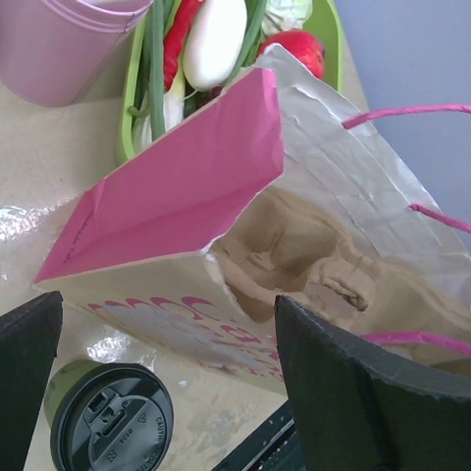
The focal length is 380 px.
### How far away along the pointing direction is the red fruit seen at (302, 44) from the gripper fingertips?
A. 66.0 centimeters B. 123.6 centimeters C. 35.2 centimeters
C

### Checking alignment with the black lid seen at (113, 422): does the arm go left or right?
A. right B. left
B

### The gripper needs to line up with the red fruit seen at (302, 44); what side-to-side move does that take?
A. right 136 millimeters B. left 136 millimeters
A

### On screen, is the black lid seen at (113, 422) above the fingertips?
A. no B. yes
A

